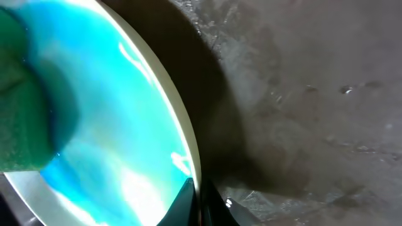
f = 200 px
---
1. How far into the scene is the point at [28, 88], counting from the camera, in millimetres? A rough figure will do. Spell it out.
one hundred twenty-two millimetres
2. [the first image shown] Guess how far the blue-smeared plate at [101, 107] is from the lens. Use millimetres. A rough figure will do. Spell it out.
one hundred seventeen millimetres
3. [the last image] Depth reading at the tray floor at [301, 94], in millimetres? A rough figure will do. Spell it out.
seventy-two millimetres
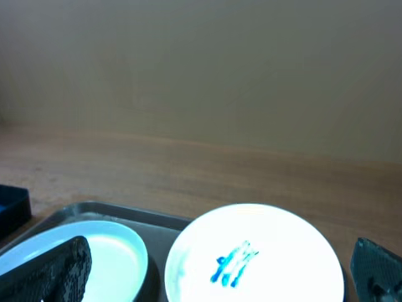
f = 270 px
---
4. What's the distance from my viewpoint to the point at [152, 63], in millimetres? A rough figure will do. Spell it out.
six hundred fifty-nine millimetres
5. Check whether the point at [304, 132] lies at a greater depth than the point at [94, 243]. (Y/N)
Y
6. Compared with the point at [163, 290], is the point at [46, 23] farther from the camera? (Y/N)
Y
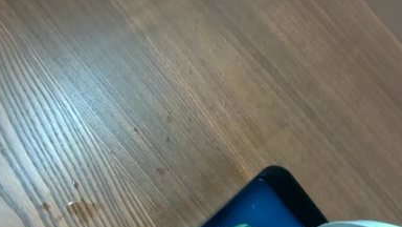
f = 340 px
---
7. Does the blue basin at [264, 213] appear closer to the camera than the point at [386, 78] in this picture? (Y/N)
Y
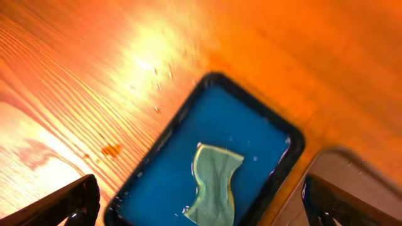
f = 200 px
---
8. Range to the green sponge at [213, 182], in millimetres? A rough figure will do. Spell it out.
two hundred ninety-five millimetres
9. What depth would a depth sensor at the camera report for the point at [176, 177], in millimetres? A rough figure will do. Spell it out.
three hundred twenty millimetres
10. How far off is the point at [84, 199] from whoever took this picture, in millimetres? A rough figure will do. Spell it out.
eighty-four millimetres
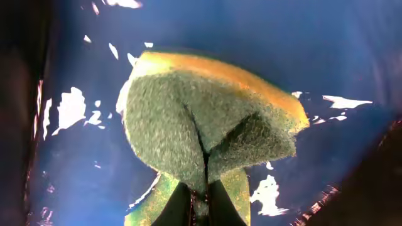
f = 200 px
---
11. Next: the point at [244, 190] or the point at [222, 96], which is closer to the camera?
the point at [222, 96]
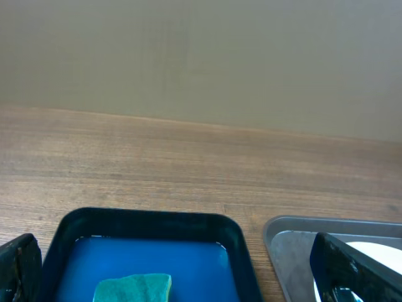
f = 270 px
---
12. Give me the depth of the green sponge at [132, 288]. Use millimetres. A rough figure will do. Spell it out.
two hundred twenty-six millimetres
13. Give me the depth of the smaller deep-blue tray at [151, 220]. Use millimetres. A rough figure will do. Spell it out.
two hundred ninety-eight millimetres
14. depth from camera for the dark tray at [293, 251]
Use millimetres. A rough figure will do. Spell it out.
three hundred thirty-two millimetres
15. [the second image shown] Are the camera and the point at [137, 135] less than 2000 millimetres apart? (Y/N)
Y
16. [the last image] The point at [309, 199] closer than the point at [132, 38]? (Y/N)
Y
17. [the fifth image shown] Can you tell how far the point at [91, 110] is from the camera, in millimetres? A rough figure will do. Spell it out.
ninety-seven millimetres
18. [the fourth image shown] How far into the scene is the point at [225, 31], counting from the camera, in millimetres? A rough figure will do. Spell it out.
three hundred fifty-seven millimetres
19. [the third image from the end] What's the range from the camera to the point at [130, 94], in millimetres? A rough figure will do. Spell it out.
three hundred thirty-one millimetres
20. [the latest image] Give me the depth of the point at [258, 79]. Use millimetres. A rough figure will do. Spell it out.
five hundred eighty-nine millimetres
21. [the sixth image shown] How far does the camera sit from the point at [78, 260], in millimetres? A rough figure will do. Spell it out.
two hundred seventy millimetres
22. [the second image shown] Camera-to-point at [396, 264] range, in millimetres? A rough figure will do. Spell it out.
sixty-nine millimetres
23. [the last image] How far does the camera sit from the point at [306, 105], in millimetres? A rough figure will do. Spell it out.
six hundred twenty-six millimetres
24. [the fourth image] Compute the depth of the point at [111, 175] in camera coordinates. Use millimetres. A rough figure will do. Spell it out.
three hundred fifteen millimetres
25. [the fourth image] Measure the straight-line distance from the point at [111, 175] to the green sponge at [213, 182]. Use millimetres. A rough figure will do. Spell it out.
one hundred sixty millimetres
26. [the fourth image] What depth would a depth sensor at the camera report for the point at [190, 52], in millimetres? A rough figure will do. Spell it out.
three hundred forty-seven millimetres
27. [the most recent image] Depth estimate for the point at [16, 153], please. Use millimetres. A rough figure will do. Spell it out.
four hundred twenty-two millimetres
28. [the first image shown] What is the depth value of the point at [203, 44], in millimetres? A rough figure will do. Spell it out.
eighty-one millimetres
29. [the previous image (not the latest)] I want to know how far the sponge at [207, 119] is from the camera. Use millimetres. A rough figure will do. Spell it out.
seventy-seven millimetres
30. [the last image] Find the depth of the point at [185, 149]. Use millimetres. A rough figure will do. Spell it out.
five hundred ten millimetres
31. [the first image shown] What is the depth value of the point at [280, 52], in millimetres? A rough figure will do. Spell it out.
seventy-one millimetres
